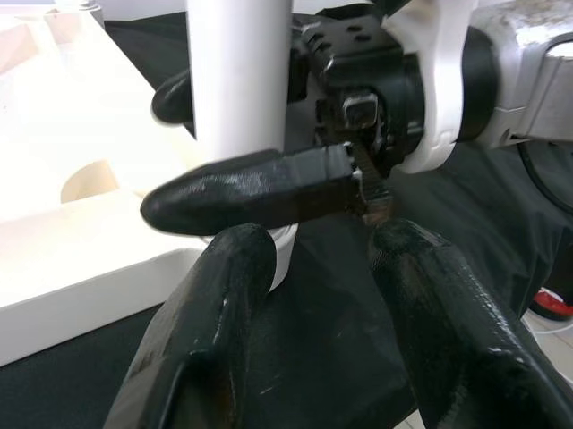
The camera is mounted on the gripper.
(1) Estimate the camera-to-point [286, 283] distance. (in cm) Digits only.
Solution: 19.3
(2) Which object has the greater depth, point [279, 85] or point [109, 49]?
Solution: point [109, 49]
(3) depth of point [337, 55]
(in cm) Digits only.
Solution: 11.8
